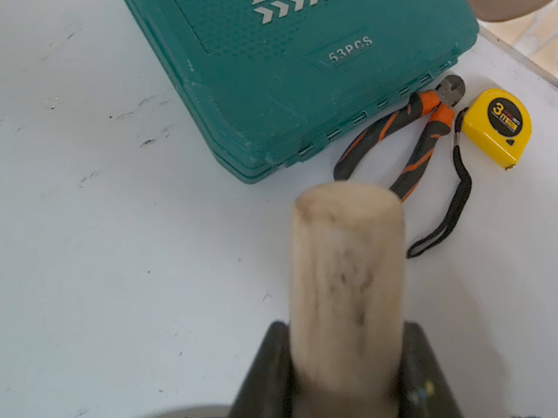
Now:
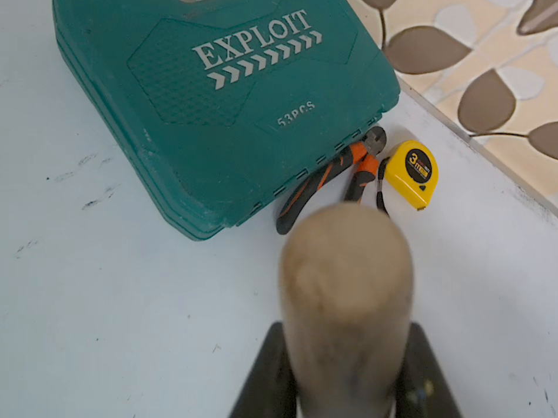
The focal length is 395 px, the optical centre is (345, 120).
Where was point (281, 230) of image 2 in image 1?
[338, 177]
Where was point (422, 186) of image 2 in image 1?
[510, 140]
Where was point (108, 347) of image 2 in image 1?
[158, 280]
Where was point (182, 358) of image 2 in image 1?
[231, 302]
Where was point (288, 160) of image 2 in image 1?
[340, 96]
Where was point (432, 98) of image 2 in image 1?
[526, 49]
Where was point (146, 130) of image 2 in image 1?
[190, 60]
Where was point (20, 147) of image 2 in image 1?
[87, 87]
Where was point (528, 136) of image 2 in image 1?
out of view
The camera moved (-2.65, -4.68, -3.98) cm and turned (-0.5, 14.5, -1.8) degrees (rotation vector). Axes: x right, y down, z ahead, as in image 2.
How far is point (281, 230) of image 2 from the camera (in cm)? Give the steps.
In image 1: (338, 177)
Lens distortion: small, but non-square pixels can throw off triangulation
Depth ≈ 31.9 cm
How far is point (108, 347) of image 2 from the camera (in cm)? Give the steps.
In image 1: (158, 280)
Lens distortion: small, but non-square pixels can throw off triangulation
Depth ≈ 24.5 cm
